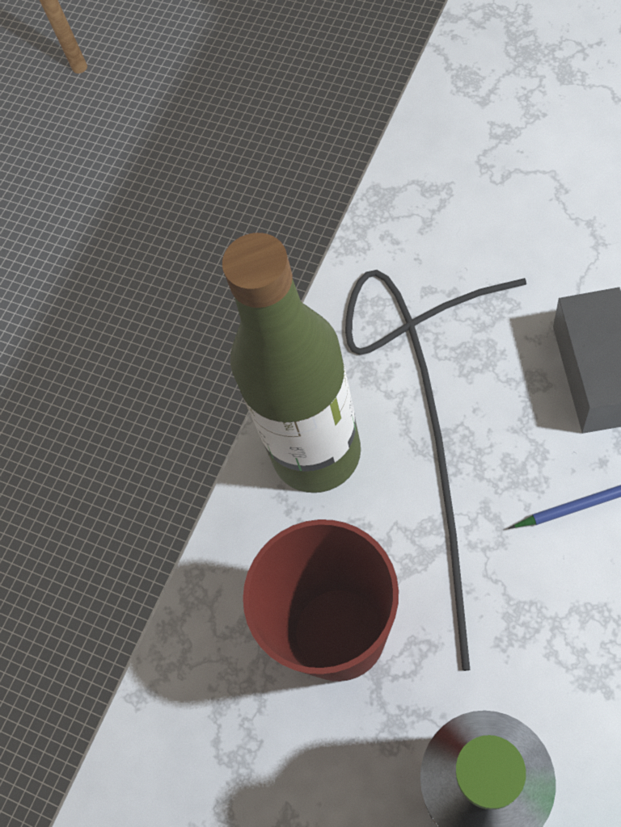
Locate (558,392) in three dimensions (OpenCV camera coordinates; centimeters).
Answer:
(16.3, -1.4, 66.4)

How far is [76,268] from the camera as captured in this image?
64.45 inches

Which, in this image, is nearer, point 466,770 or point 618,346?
point 466,770

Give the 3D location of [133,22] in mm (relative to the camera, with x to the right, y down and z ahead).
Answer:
(-325, -716, 1847)

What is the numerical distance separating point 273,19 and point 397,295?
127.2cm

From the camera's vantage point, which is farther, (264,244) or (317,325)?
(317,325)

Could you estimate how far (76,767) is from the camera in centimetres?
131.2

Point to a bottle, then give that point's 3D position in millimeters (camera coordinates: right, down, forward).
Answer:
(487, 774), at (76, 156, 437)

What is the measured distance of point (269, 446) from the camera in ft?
1.980

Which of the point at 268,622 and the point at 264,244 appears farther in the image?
the point at 268,622

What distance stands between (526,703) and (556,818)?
63 millimetres

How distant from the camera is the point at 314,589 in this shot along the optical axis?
61.4 centimetres

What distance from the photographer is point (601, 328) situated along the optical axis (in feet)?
2.084

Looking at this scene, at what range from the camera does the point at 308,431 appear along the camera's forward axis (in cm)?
56.7

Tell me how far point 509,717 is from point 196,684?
0.692 feet

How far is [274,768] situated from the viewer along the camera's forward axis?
0.590m

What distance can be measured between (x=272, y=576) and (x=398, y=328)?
215 millimetres

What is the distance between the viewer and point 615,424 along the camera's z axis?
2.110 ft
